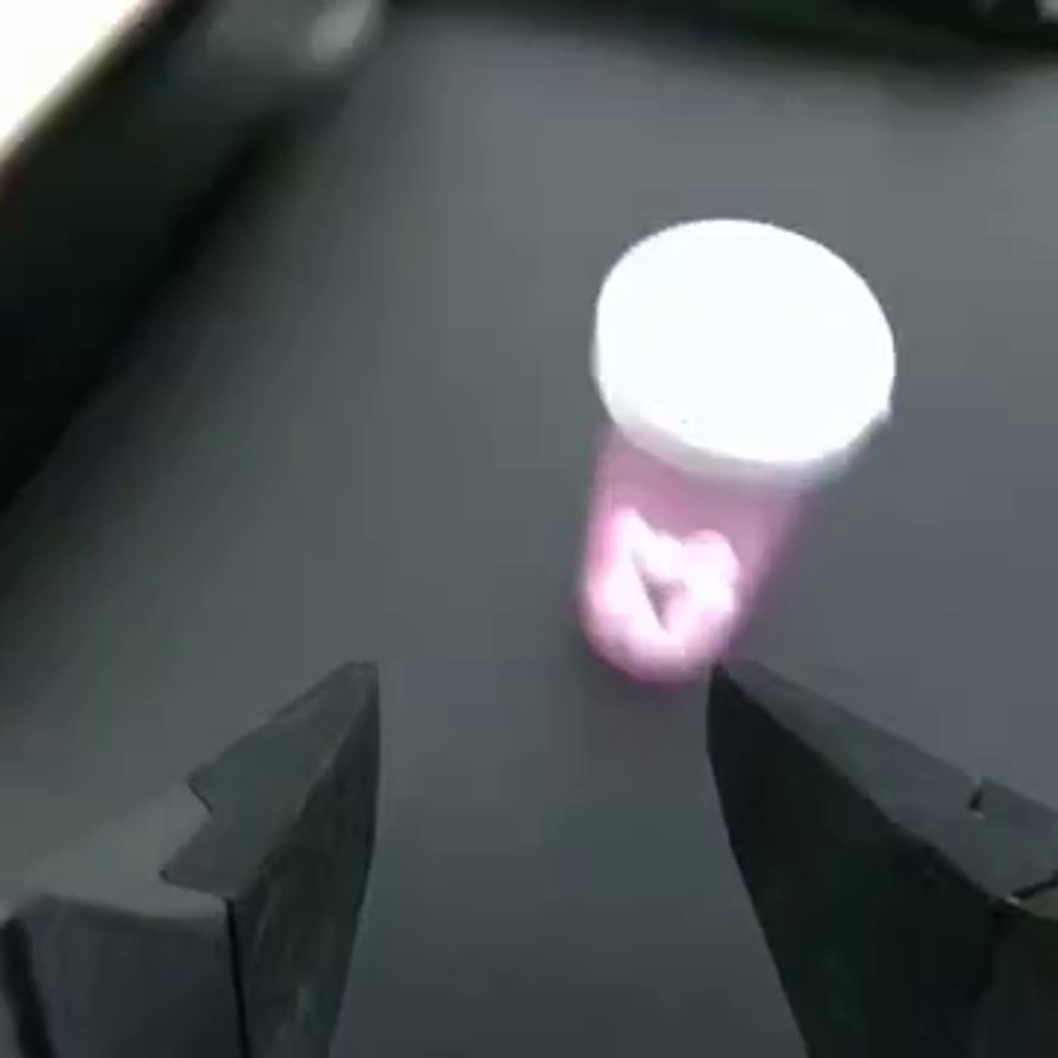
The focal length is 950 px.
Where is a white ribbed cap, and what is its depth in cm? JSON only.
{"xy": [745, 327], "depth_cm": 8.8}
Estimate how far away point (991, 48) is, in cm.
19.0
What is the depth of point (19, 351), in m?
0.141
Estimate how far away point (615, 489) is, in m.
0.106
